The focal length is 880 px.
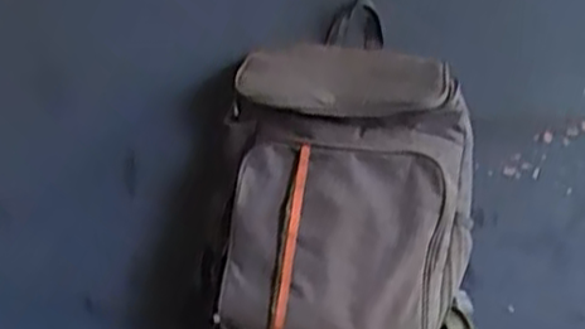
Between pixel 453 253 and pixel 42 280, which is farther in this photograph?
pixel 42 280

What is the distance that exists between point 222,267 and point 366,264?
0.546 feet

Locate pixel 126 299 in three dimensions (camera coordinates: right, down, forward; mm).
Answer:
(-217, 177, 1169)

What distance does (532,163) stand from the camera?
1.141 m

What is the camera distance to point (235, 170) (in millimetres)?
1029

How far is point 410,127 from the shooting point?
998 millimetres

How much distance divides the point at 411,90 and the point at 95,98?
1.482ft

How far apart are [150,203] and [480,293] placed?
460 mm

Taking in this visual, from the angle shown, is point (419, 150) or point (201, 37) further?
point (201, 37)

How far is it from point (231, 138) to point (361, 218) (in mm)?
199

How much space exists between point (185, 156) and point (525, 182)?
44.3 centimetres

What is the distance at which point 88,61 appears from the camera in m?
1.191

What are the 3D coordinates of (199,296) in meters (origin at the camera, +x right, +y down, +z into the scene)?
(-0.109, 0.156, 1.049)

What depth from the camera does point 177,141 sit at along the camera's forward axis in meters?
1.137

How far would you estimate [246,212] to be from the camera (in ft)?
3.249

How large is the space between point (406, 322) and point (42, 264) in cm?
52.8

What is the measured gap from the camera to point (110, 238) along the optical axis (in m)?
1.179

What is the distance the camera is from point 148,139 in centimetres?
116.3

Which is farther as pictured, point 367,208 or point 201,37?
point 201,37

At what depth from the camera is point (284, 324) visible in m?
0.978

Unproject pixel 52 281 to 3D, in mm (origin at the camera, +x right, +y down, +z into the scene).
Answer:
(-324, 159, 1211)
